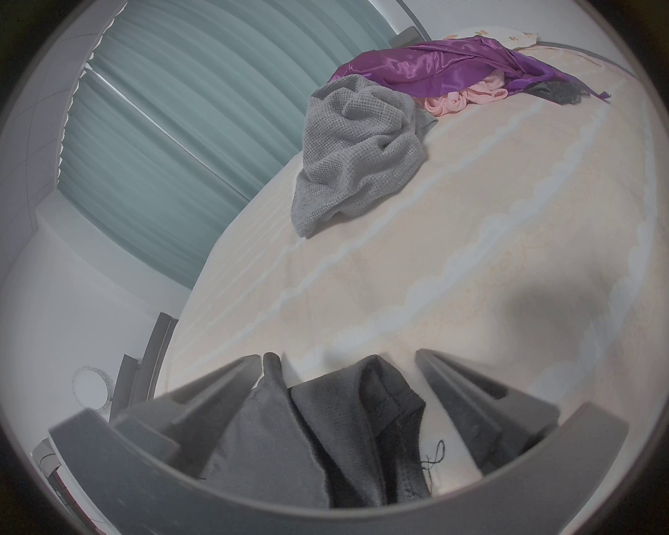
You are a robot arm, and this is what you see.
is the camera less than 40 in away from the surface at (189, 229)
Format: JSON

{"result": false}

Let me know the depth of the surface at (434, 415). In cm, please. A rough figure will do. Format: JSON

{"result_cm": 6}

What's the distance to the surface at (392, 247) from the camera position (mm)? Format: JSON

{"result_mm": 130}

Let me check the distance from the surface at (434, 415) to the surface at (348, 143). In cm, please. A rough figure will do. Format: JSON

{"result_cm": 22}

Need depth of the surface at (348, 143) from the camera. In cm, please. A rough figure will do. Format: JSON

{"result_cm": 16}

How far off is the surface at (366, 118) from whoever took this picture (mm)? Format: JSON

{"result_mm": 146}

